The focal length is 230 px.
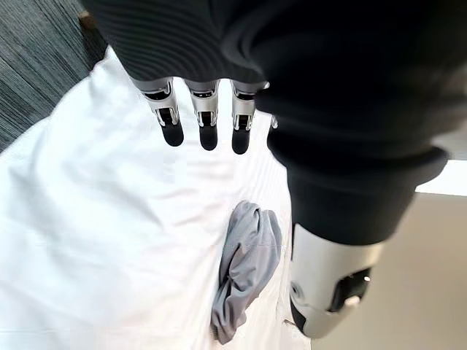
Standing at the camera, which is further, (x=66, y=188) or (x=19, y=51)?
(x=19, y=51)

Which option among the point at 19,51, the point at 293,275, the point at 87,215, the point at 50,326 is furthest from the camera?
the point at 19,51

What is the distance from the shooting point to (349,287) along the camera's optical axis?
0.07 meters

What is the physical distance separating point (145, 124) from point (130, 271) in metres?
0.18

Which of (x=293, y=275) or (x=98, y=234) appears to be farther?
(x=98, y=234)

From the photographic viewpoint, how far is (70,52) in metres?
0.58

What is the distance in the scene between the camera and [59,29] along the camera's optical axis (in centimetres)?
53.2

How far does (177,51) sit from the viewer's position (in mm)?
70

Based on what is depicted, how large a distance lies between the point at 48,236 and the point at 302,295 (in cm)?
23.7

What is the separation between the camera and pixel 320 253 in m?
0.07

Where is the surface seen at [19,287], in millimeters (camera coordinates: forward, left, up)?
(184, 178, -81)

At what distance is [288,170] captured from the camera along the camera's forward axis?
6.3cm

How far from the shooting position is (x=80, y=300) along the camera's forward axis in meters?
0.19

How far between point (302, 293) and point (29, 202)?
0.895ft

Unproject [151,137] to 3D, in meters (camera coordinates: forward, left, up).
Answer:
(0.284, 0.108, 0.063)

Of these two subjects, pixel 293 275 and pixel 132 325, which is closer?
pixel 293 275

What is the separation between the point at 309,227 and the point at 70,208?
0.25m

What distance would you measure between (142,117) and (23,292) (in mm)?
216

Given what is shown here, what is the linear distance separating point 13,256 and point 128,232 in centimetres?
9.3

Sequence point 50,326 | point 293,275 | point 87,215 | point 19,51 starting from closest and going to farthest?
point 293,275
point 50,326
point 87,215
point 19,51

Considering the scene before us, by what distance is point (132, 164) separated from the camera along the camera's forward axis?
0.859ft

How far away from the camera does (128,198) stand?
24.3cm

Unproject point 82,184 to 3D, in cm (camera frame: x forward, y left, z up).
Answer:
(24.4, 16.6, 0.4)
